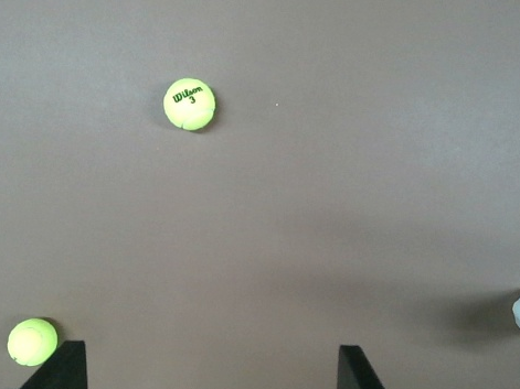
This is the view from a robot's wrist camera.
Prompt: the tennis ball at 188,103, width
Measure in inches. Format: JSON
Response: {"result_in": 2.7}

